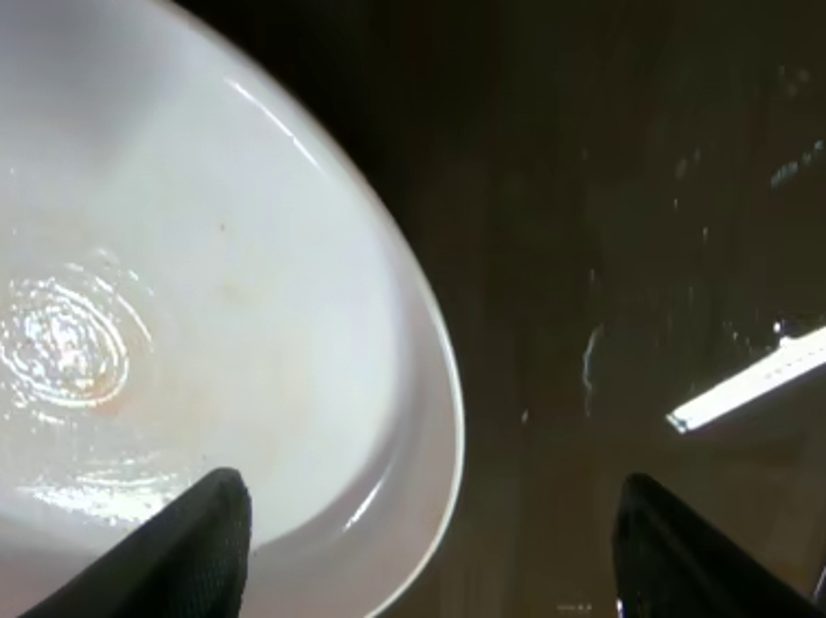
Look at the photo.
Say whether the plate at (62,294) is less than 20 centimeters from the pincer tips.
yes
